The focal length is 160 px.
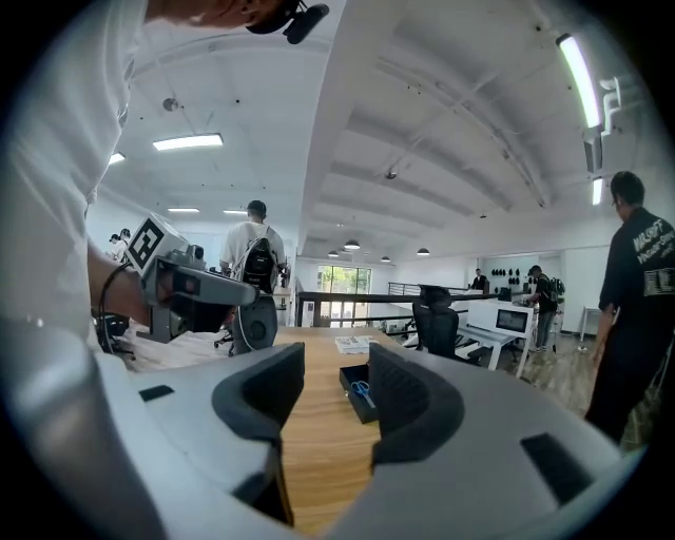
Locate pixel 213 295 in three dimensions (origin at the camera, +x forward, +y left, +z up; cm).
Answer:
(16.4, 14.9, -3.4)

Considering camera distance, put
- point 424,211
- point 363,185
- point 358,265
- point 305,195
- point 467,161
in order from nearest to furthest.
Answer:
point 305,195, point 467,161, point 363,185, point 424,211, point 358,265

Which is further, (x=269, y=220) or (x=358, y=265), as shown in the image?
(x=358, y=265)

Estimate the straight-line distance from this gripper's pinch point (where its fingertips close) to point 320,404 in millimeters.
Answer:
502

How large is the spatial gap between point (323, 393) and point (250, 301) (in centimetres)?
50.1

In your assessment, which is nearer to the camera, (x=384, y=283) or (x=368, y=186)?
(x=368, y=186)

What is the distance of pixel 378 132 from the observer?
2178 millimetres

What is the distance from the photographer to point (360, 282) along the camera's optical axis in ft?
23.370

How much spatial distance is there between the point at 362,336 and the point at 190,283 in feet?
3.272

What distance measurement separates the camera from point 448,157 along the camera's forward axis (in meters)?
2.418

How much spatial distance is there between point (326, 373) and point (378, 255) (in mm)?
7241

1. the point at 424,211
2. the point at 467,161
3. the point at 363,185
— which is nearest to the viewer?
the point at 467,161

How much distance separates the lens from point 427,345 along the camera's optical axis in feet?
3.699

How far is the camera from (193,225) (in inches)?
186.60

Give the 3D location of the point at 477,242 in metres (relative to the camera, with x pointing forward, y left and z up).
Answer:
(4.479, -4.918, 0.891)

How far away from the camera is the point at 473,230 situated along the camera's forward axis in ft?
15.171

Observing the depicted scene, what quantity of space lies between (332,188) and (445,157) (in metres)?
2.928

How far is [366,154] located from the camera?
2842mm

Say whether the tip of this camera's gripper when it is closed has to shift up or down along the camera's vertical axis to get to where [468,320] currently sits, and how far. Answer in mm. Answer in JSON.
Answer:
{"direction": "down", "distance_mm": 463}

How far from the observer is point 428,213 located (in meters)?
5.097

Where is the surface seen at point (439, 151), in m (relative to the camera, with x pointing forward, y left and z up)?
(2.335, -1.964, 2.223)

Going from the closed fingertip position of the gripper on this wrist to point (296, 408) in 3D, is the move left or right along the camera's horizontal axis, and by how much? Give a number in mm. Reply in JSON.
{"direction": "left", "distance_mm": 115}

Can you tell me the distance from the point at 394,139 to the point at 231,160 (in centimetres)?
360.6

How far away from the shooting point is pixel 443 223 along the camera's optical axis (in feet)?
18.496

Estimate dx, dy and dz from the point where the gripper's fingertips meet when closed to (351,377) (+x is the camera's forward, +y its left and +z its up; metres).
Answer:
(0.463, -0.069, -0.390)

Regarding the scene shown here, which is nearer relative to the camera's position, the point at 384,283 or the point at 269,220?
the point at 269,220

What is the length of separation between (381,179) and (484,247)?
13.721ft
